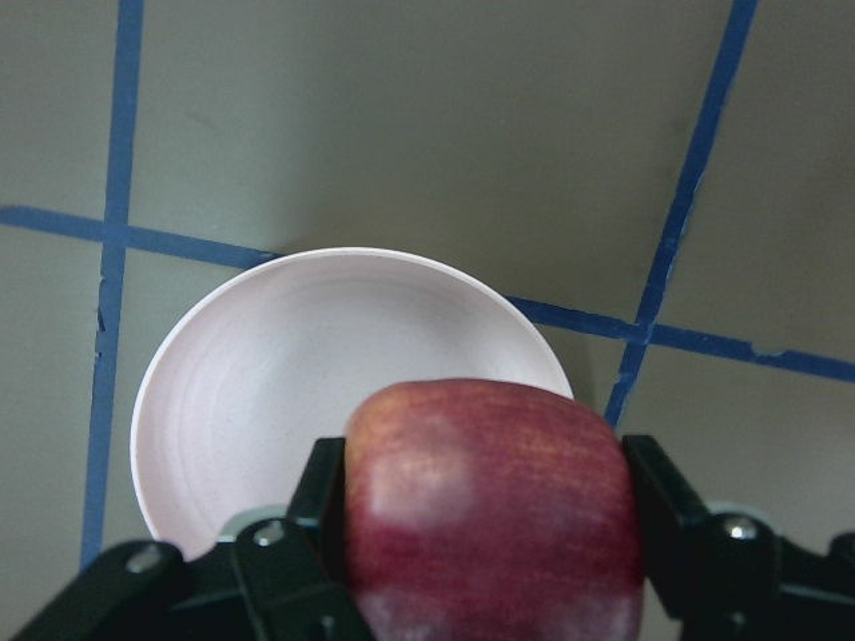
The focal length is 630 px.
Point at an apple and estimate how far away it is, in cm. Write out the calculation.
Pixel: (490, 528)
Edges: (345, 510), (635, 510)
Size in the image = 635 - 345 = 290 px
Physical size ~ 6.3 cm
Depth = focal length * physical size / size in the image = 630 * 6.3 / 290 = 13.7 cm
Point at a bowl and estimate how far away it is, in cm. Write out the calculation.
Pixel: (262, 373)
Edges: (132, 451), (499, 295)
Size in the image = sqrt((499 - 132)**2 + (451 - 295)**2) = 399 px
Physical size ~ 17.0 cm
Depth = focal length * physical size / size in the image = 630 * 17.0 / 399 = 26.8 cm
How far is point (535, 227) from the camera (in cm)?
27.4
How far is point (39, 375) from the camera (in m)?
0.287
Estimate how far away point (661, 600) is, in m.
0.125
